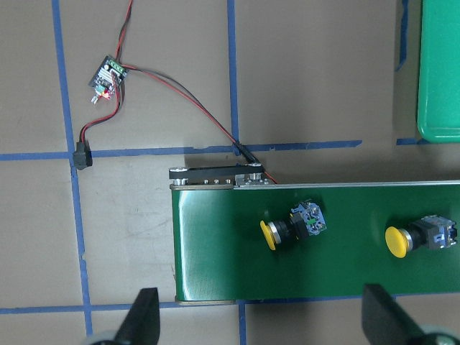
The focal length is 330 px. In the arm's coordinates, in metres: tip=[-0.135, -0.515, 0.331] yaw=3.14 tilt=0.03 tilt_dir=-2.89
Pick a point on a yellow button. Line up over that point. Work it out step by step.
Yellow button: pixel (397, 241)
Where the gripper would land: (236, 197)
Offset right in the image ≈ 0.201 m
Offset up in the image ≈ -0.059 m
Image right, in the arm's axes = (cos(yaw), sin(yaw)) = (cos(3.14), sin(3.14)) = (-1.000, 0.002)
Image up, in the arm's axes = (-sin(yaw), cos(yaw)) = (-0.002, -1.000)
Move = offset right · image right + offset up · image up = 0.201 · (-1.000, 0.002) + (-0.059) · (-0.002, -1.000) = (-0.201, 0.059) m
Target = tip + move = (-0.135, -0.515) + (-0.201, 0.059) = (-0.336, -0.456) m
Length of the move = √((-0.201)² + 0.059²) = 0.209 m
Lined up already (within 0.02 m)? 0.209 ≥ 0.02, so no
